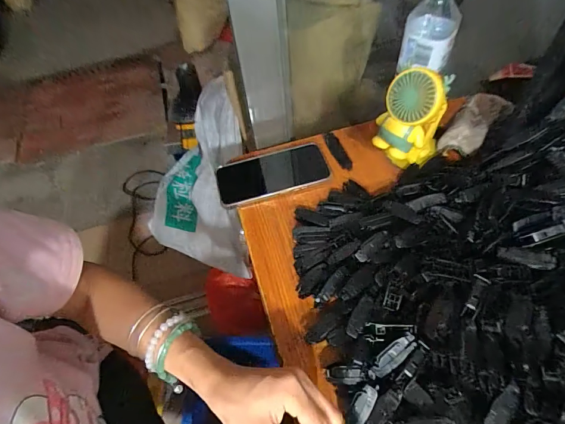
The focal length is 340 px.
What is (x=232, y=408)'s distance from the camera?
0.900 ft

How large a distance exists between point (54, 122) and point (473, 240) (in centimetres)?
185.3

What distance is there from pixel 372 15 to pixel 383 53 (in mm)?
360

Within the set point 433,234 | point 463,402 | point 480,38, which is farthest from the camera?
point 480,38

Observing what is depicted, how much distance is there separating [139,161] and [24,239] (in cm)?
118.3

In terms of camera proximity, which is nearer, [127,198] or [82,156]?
[127,198]

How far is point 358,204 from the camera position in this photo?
0.46 meters

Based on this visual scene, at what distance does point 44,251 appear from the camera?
0.993ft

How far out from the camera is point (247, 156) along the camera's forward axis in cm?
52.7

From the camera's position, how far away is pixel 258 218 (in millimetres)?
476

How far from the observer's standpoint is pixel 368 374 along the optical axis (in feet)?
1.07

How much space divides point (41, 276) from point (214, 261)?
0.51 metres

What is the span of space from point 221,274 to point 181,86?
791 millimetres

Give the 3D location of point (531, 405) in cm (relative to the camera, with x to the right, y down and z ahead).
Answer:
(20.5, 15.9, 27.8)

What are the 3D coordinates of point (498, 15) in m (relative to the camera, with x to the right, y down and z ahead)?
(0.528, -0.482, 0.828)

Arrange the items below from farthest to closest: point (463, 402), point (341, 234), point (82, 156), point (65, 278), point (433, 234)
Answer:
point (82, 156) → point (341, 234) → point (433, 234) → point (65, 278) → point (463, 402)

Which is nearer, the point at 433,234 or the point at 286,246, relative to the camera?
the point at 433,234

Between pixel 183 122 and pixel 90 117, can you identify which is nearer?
pixel 183 122

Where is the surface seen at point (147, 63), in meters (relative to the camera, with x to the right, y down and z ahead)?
(-0.718, -0.789, 1.793)

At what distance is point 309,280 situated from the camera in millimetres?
399

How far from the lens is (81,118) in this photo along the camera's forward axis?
160.3cm

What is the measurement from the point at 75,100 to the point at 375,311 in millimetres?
1868

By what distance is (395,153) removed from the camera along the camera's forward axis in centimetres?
45.2
